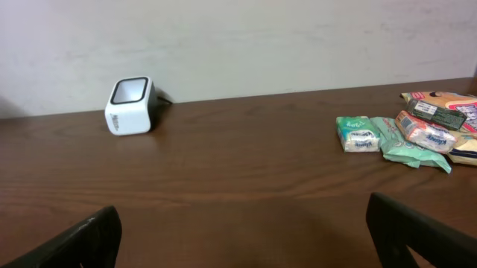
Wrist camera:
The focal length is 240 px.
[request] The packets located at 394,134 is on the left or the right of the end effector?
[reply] right
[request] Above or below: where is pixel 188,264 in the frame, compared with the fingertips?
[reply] below
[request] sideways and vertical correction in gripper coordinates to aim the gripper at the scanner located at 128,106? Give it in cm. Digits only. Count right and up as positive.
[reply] [-20.7, -7.2]
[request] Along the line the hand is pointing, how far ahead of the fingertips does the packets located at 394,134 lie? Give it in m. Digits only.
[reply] 0.266
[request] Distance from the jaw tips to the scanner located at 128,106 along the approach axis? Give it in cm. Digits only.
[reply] 36.4
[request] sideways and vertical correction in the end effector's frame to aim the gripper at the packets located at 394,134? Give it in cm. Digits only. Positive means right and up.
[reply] [24.2, -8.4]
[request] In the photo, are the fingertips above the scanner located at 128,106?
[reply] no
